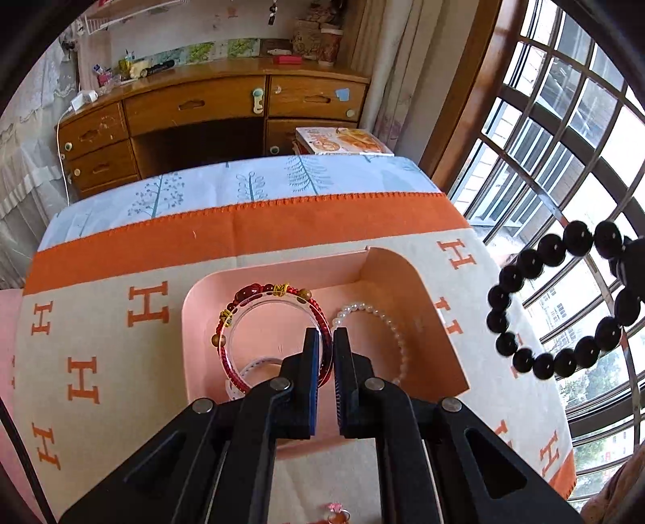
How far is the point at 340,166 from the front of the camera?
1.161ft

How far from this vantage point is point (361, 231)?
0.274 meters

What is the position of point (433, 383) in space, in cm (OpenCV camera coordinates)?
(8.9, 8.7, 16.9)

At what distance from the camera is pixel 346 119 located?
768 mm

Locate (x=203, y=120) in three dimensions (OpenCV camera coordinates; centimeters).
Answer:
(-39.0, -50.8, 63.9)

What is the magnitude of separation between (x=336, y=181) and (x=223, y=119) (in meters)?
0.620

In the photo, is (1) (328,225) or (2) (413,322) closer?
(2) (413,322)

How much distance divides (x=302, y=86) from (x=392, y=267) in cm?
74.5

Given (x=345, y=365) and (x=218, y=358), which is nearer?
(x=345, y=365)

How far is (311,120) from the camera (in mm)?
748

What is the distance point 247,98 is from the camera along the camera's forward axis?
622mm

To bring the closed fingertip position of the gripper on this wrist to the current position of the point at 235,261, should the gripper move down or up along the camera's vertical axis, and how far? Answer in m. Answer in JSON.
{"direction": "up", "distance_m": 0.046}

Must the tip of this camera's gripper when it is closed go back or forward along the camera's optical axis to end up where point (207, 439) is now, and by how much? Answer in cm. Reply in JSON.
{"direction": "back", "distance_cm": 7.8}

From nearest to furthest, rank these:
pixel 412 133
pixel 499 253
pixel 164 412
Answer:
pixel 164 412 → pixel 412 133 → pixel 499 253

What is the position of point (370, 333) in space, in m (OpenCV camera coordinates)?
(0.042, 0.051, 0.201)

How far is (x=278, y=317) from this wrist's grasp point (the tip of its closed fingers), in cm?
7.7

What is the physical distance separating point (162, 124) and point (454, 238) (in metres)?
0.895

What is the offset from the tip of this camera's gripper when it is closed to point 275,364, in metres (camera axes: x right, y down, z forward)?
(-0.033, 0.033, 0.042)

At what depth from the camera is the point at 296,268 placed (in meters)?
0.186

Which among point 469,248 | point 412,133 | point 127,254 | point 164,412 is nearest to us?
point 164,412

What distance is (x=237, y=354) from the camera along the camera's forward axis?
0.573 feet

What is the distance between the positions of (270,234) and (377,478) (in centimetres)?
24.5

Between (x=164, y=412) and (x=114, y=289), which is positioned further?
(x=114, y=289)

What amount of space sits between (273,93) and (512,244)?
5.692 feet

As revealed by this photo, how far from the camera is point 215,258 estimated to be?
0.740 ft

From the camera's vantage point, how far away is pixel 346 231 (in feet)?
0.884

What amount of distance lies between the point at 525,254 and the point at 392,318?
5.71 inches
